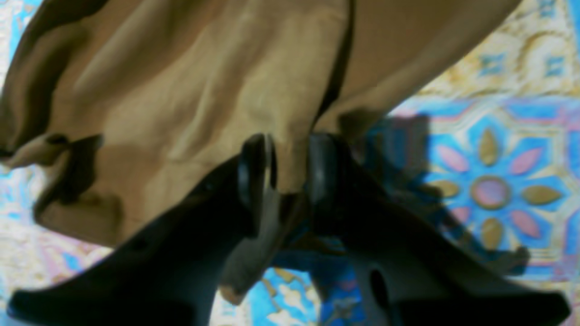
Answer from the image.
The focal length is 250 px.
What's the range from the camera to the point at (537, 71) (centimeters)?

roughly 11.5 cm

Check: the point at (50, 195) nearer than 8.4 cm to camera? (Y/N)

N

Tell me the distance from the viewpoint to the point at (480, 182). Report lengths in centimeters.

roughly 12.6 cm

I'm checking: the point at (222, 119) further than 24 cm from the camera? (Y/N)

N

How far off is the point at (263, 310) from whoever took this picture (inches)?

roughly 6.5 in

